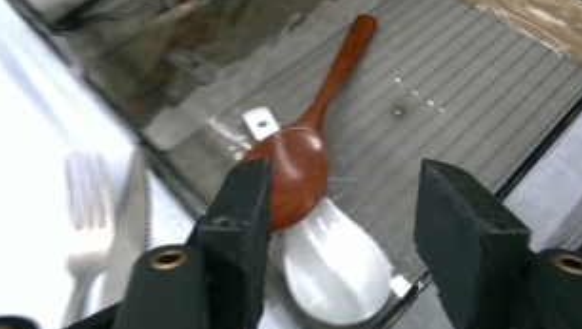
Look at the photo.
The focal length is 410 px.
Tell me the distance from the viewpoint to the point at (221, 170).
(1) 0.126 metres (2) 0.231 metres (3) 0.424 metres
(2) 0.231 metres
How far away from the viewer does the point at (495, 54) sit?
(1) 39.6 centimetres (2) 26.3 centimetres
(2) 26.3 centimetres
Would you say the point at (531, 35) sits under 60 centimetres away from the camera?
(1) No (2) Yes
(2) Yes
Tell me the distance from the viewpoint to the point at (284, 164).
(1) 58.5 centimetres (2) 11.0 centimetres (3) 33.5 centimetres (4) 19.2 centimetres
(4) 19.2 centimetres
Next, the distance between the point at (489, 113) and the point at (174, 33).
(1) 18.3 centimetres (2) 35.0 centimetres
(1) 18.3 centimetres
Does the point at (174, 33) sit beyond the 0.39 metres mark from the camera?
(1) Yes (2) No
(2) No
